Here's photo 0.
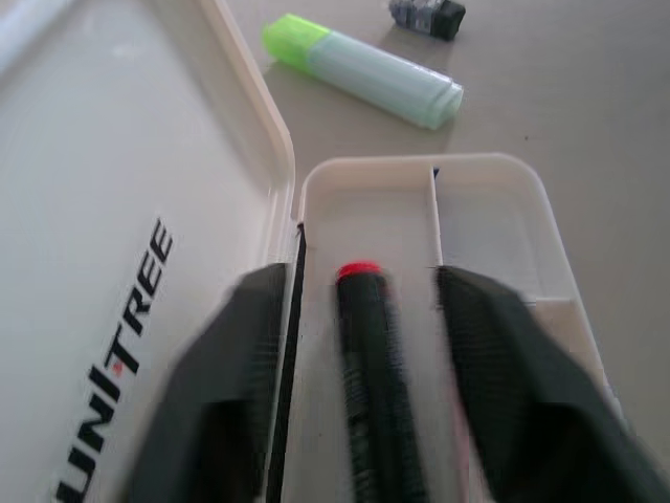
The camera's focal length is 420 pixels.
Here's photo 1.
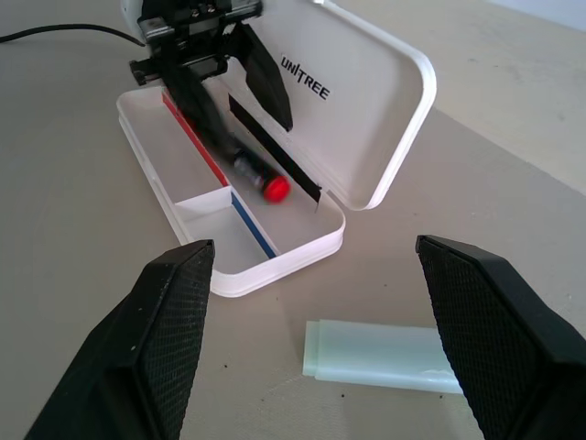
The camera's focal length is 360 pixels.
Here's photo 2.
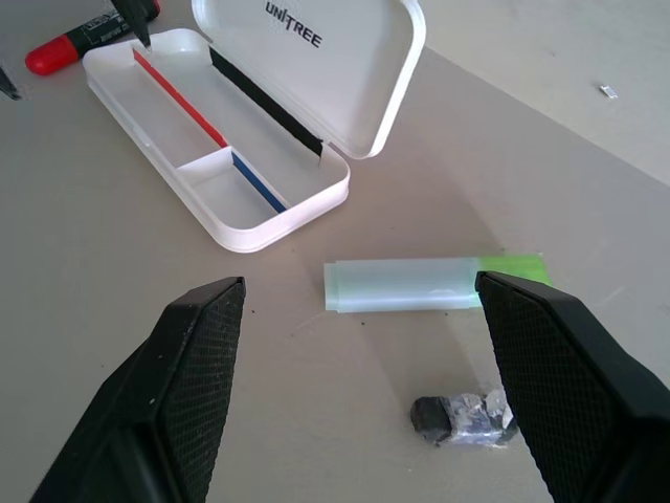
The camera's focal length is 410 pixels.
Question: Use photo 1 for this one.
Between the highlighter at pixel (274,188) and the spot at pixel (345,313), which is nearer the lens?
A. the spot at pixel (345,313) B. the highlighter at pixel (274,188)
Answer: A. the spot at pixel (345,313)

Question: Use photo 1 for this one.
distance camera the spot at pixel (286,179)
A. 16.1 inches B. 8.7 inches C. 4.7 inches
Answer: B. 8.7 inches

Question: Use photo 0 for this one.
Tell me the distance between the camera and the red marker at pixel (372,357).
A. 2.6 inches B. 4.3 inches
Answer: B. 4.3 inches

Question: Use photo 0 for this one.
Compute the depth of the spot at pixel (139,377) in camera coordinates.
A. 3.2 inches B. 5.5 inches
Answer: A. 3.2 inches

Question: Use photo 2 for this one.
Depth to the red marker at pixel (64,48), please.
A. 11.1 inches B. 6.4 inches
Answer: A. 11.1 inches

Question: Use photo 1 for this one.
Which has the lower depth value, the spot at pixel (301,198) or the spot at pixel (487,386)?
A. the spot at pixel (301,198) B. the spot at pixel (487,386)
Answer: B. the spot at pixel (487,386)

